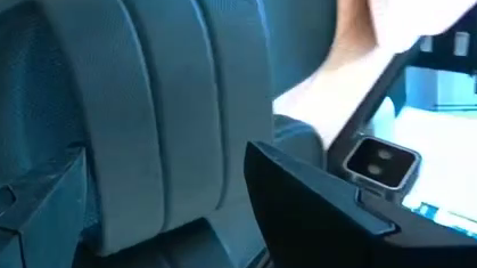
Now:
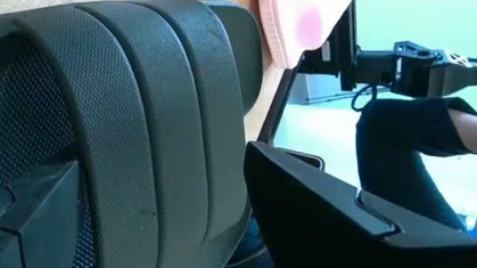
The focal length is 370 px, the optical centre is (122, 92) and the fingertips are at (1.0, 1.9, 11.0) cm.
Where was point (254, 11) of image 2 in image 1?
out of view
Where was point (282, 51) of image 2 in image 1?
[389, 31]
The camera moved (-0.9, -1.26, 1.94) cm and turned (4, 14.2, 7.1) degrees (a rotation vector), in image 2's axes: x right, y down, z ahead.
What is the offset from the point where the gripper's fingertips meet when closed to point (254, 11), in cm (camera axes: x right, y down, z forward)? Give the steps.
In image 1: out of view, so can't triangulate
Depth ≈ 31.4 cm
Right of the camera = (x - centre x) * depth / focal length = (254 - 122) * 31.4 / 370 = 11.2 cm
Down from the camera = (y - centre y) * depth / focal length = (11 - 92) * 31.4 / 370 = -6.9 cm
From the fingertips = (right, down, depth) - fingertips = (11.2, -6.9, 31.4) - (1.0, 1.9, 11.0) = (10.2, -8.8, 20.4) cm
Would closing now pinch that exact spot? no
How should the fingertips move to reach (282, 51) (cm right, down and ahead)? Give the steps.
In image 1: (389, 31)
Lens distortion: small, but the shift is too small to rely on once the turn is undone
Depth ≈ 30.7 cm
Right of the camera = (x - centre x) * depth / focal length = (282 - 122) * 30.7 / 370 = 13.3 cm
Down from the camera = (y - centre y) * depth / focal length = (51 - 92) * 30.7 / 370 = -3.4 cm
From the fingertips = (right, down, depth) - fingertips = (13.3, -3.4, 30.7) - (1.0, 1.9, 11.0) = (12.3, -5.3, 19.7) cm
Would closing now pinch that exact spot? no
